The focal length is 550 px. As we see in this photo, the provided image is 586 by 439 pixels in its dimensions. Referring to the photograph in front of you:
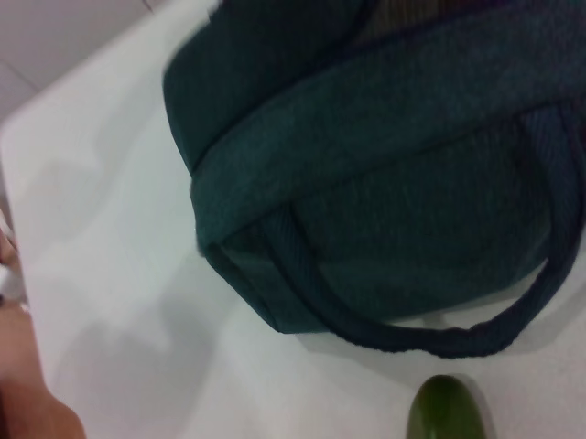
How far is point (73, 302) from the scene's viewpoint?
1.686ft

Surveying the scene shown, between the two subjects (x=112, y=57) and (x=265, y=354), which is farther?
(x=112, y=57)

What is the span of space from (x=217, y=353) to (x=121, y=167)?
0.850 feet

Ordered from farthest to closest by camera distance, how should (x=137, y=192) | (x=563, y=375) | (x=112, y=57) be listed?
(x=112, y=57) > (x=137, y=192) > (x=563, y=375)

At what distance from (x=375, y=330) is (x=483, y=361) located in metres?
0.110

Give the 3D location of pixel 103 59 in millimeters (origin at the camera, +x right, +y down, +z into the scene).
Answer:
(-252, -208, 720)

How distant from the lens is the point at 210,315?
452mm

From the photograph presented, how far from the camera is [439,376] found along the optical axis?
330 mm

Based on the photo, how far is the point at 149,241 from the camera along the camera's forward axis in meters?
0.519

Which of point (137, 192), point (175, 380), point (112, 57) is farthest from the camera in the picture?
point (112, 57)

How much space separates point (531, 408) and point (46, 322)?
413 millimetres

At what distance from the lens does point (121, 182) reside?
57.9cm

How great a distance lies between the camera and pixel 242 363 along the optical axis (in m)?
0.418

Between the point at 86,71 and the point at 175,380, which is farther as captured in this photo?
the point at 86,71

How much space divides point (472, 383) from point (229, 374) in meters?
0.175

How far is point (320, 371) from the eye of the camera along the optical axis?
0.393m

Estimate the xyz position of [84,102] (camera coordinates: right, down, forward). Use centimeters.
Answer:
(-26.2, -14.5, 68.3)

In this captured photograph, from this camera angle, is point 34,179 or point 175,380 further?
point 34,179

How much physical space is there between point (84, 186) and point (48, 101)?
18.9 centimetres

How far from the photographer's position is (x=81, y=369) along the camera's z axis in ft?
1.542

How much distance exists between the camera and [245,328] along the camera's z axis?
1.420ft

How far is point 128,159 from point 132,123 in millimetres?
54

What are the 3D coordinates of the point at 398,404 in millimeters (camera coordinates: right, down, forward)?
(65, 119, 362)
